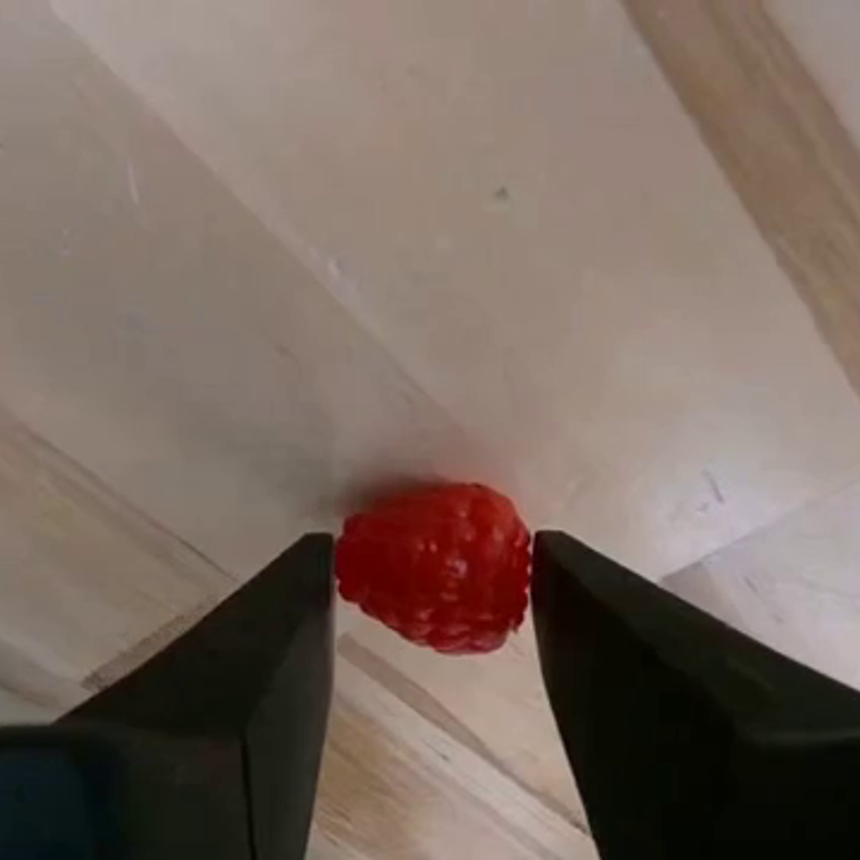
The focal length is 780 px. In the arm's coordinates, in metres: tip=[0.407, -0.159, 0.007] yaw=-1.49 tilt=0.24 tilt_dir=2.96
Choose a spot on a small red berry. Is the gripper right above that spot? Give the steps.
Small red berry: at (433, 567)
Going straight down, the gripper lands at: (444, 563)
Error right in the image ≈ -0.002 m
Error up in the image ≈ 0.004 m
Image right, in the arm's axes = (cos(yaw), sin(yaw)) = (cos(-1.49), sin(-1.49)) = (0.081, -0.997)
Image up, in the arm's axes = (-sin(yaw), cos(yaw)) = (0.997, 0.081)
Move = error right · image right + error up · image up = -0.002 · (0.081, -0.997) + 0.004 · (0.997, 0.081) = (0.004, 0.002) m
Target = tip + move = (0.407, -0.159) + (0.004, 0.002) = (0.411, -0.157) m
Distance to move = √(0.004² + 0.002²) = 0.004 m
Lined up (within 0.02 m)? 0.004 < 0.02, so yes
